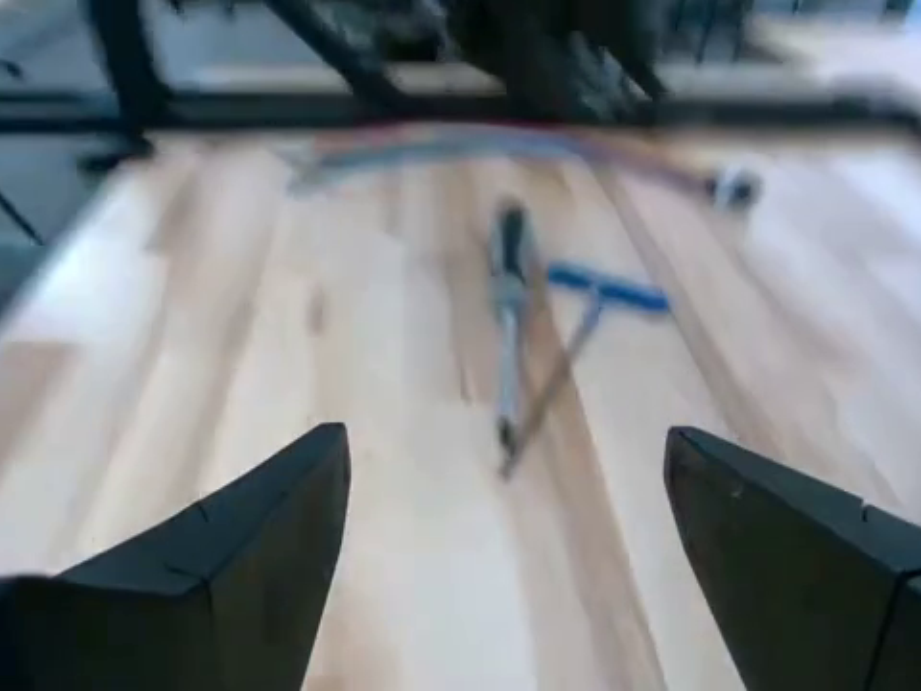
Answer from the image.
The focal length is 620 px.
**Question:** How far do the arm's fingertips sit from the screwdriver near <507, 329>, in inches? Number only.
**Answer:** 10.0

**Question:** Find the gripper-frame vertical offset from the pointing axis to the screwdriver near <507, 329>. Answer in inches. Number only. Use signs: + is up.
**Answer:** -2.3

